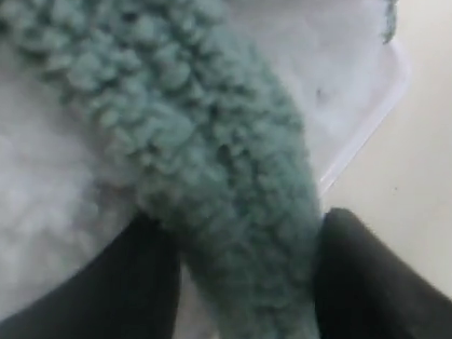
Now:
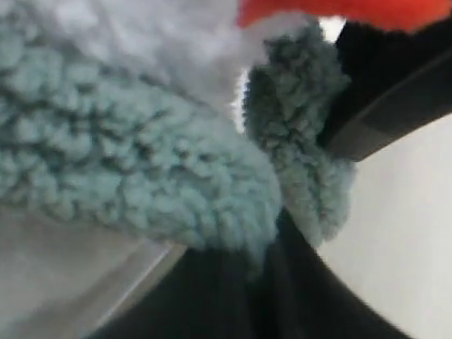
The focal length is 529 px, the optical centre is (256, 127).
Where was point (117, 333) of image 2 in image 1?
on the gripper
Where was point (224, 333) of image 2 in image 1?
on the gripper
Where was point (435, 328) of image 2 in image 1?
out of view
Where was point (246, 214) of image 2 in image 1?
moved
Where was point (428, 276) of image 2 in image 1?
out of view
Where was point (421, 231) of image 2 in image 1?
out of view
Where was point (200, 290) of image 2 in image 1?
on the gripper
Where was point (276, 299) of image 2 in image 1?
on the gripper
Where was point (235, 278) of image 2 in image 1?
on the gripper
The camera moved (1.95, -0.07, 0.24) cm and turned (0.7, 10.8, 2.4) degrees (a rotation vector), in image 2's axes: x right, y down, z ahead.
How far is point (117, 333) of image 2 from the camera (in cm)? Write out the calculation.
Match in image 1: it moves with the camera, so can't triangulate
Depth ≈ 6.6 cm
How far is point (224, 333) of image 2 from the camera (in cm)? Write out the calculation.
Match in image 1: it moves with the camera, so can't triangulate
Depth ≈ 6.7 cm
